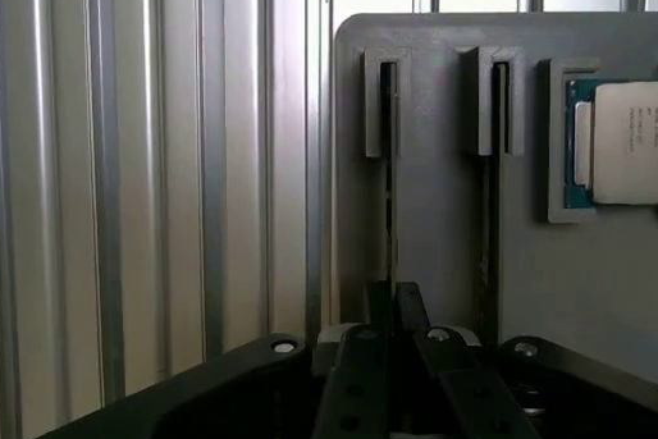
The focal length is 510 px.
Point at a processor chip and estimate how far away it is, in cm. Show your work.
Position in the image: (639, 135)
Edge pixels: (639, 81), (641, 204)
Apparent size = sqrt((641 - 639)^2 + (204 - 81)^2) = 123 px
Physical size ≈ 4.2 cm
Distance from the camera = focal length * physical size / apparent size = 510 * 4.2 / 123 = 17.4 cm
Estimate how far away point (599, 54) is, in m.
0.179
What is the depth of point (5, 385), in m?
0.189
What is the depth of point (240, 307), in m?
0.190
